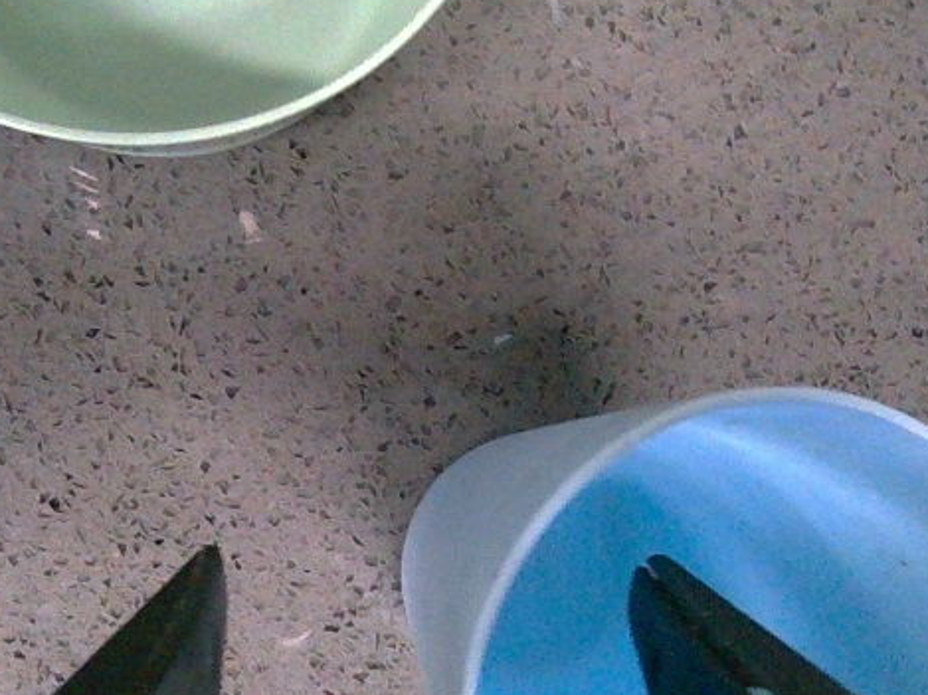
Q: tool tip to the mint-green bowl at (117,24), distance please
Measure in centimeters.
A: 12.5
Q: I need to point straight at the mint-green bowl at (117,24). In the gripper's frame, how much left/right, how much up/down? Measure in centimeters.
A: 5.6 to the left and 5.8 up
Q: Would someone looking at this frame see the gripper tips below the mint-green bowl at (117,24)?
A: yes
